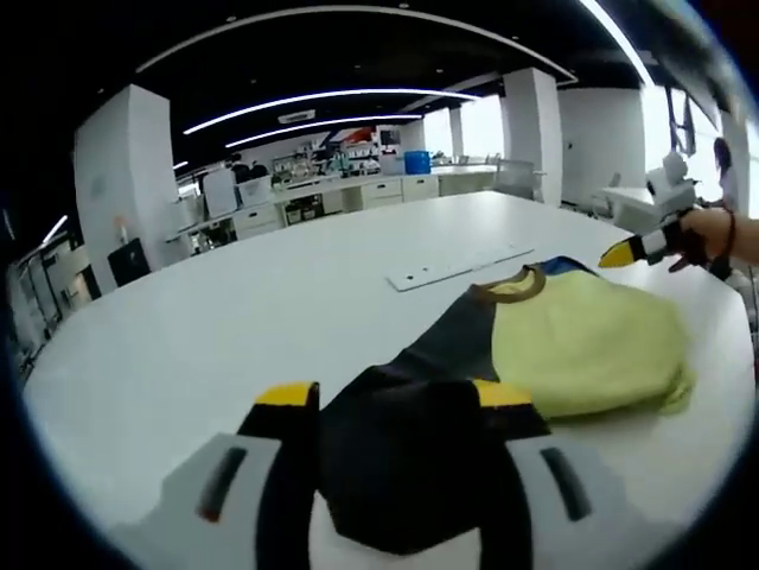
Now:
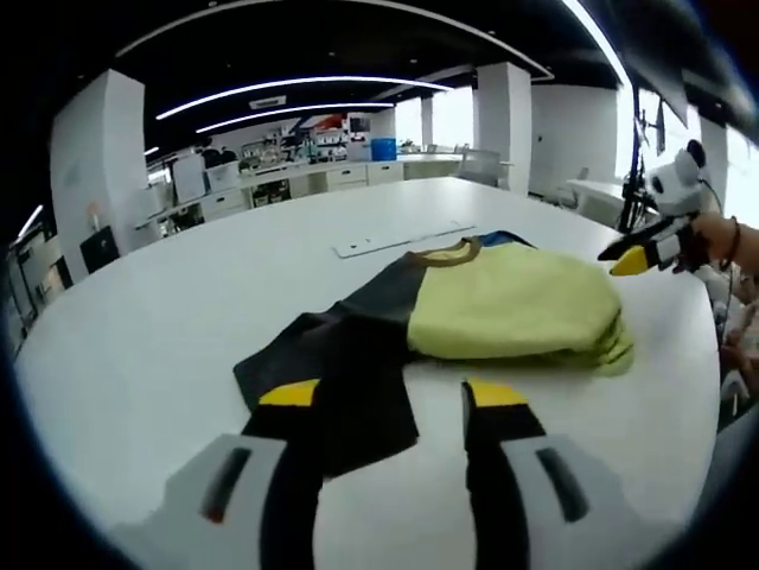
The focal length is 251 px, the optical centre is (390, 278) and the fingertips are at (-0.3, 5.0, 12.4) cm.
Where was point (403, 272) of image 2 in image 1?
[471, 310]
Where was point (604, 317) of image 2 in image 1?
[677, 358]
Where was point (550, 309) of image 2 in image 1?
[630, 352]
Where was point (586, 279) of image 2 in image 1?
[658, 314]
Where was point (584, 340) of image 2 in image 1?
[662, 386]
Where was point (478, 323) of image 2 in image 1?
[562, 372]
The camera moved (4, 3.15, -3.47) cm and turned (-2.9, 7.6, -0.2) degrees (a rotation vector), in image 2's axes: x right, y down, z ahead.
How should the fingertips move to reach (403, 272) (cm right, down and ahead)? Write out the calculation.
Same point in image 1: (471, 310)
Lens distortion: too large to triangulate
Estimated depth ≈ 33.2 cm
Right of the camera = (x - centre x) * depth / focal length = (403 - 390) * 33.2 / 251 = 1.7 cm
Down from the camera = (y - centre y) * depth / focal length = (272 - 278) * 33.2 / 251 = -0.8 cm
From the fingertips = (right, down, depth) - fingertips = (1.7, -0.8, 33.2) - (-0.3, 5.0, 12.4) = (2.0, -5.8, 20.8) cm
Between the fingers? no
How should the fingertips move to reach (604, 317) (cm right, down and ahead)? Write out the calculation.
Same point in image 1: (677, 358)
Lens distortion: too large to triangulate
Estimated depth ≈ 15.9 cm
Right of the camera ≈ 18.9 cm
Down from the camera ≈ 3.5 cm
From the fingertips = (right, down, depth) - fingertips = (18.9, 3.5, 15.9) - (-0.3, 5.0, 12.4) = (19.2, -1.5, 3.5) cm
Between the fingers? no
